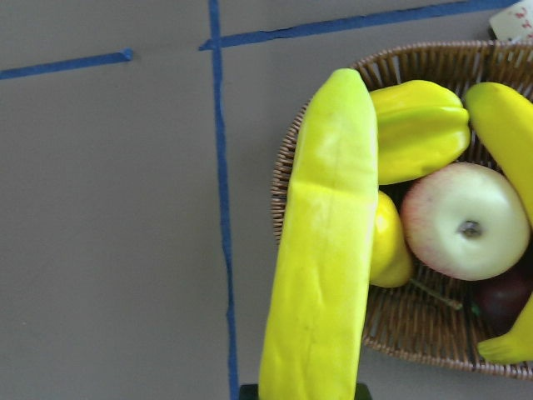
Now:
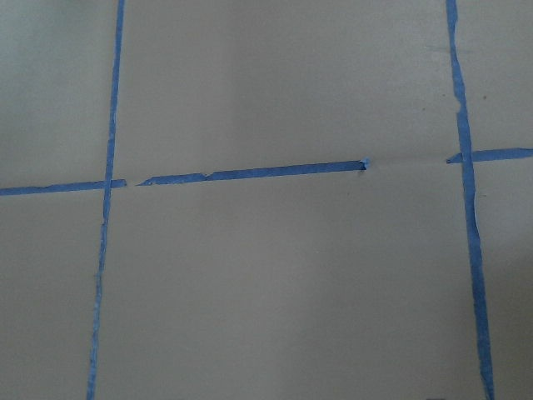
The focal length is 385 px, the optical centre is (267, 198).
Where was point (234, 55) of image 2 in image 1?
out of view
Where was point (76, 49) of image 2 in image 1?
out of view
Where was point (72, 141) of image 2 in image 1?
out of view
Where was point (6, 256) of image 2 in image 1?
out of view
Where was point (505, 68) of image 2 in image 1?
out of view
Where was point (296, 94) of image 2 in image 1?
out of view
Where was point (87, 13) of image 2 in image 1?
out of view
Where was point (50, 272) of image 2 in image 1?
out of view
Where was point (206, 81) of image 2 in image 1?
out of view
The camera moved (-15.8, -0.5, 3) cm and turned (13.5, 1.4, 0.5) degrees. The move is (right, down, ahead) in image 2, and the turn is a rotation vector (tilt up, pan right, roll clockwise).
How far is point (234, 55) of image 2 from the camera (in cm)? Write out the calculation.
Match in image 1: out of view, so can't triangulate
Depth by eye ≈ 45.1 cm
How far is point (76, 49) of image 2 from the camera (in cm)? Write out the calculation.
Match in image 1: out of view, so can't triangulate
Depth by eye ≈ 52.3 cm
